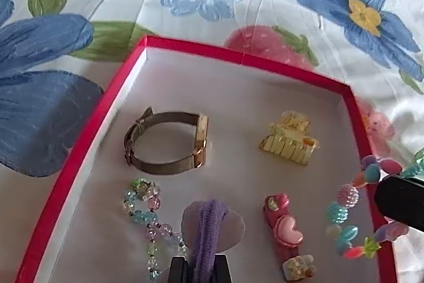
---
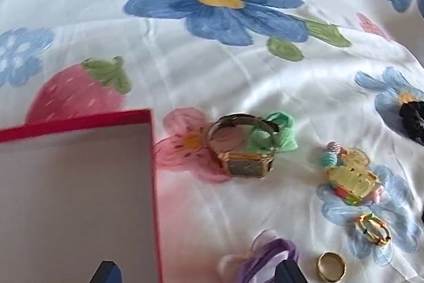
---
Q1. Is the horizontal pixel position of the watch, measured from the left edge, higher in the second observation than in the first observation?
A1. Yes

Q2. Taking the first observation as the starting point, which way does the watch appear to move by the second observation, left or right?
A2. Right

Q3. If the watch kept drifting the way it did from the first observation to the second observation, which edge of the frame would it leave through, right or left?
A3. Right

